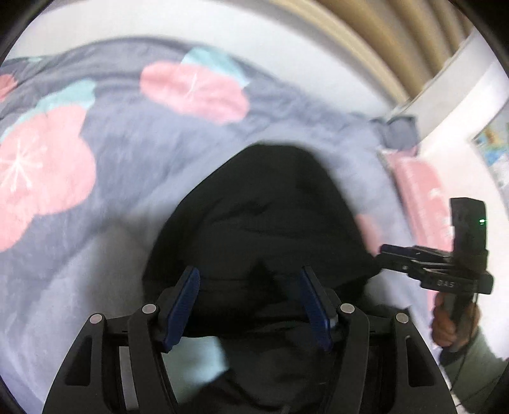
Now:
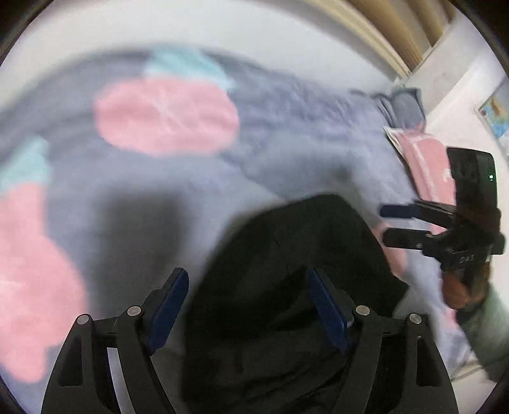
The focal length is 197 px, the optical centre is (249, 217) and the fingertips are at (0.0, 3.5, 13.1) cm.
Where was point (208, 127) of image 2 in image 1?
[223, 107]
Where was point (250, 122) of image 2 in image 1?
[256, 110]
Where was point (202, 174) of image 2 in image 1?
[212, 133]
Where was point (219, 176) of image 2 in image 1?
[225, 137]
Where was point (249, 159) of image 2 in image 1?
[250, 134]
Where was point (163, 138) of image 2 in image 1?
[189, 105]
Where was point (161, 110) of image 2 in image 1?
[191, 86]
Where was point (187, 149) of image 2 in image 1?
[205, 116]
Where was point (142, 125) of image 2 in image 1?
[174, 92]
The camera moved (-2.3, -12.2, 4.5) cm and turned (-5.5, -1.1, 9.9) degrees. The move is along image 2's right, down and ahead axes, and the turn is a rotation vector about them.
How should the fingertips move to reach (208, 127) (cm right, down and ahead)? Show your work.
Same point in image 1: (223, 107)
Lens distortion: too large to triangulate
Estimated depth ≈ 22.2 cm
Right of the camera ≈ -5.2 cm
Down from the camera ≈ -11.0 cm
Offset = (right, down, depth) − fingertips = (-5.2, -11.0, 22.2) − (0.0, 3.5, 13.1) = (-5.2, -14.5, 9.1) cm
Would the fingertips close on that exact spot? no
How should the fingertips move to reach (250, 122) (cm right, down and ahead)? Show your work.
Same point in image 1: (256, 110)
Lens distortion: too large to triangulate
Estimated depth ≈ 25.6 cm
Right of the camera ≈ 0.1 cm
Down from the camera ≈ -13.5 cm
Offset = (right, down, depth) − fingertips = (0.1, -13.5, 25.6) − (0.0, 3.5, 13.1) = (0.1, -17.0, 12.5) cm
Would the fingertips close on that exact spot? no
